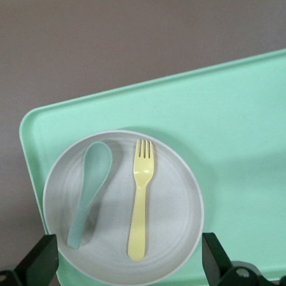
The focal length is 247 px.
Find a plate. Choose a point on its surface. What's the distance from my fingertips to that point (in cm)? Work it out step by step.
Where the fingertips would meet: pixel (130, 237), depth ≈ 16.4 cm
Plate: pixel (177, 210), depth ≈ 31.0 cm
Forward = object depth - fingertip depth = 31.0 - 16.4 = 14.6 cm
Right of the fingertips ≈ 4.9 cm
Down from the fingertips ≈ 1.9 cm
Total distance = sqrt(forward^2 + right^2 + down^2) = sqrt(14.6^2 + 4.9^2 + 1.9^2) = 15.5 cm
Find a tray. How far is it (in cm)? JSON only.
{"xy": [272, 134], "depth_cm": 28.3}
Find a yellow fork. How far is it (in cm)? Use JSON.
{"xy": [139, 201], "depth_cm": 30.7}
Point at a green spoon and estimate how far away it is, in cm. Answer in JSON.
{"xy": [86, 191], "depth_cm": 30.5}
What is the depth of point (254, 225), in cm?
30.0
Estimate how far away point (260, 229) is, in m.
0.299
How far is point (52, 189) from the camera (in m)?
0.308
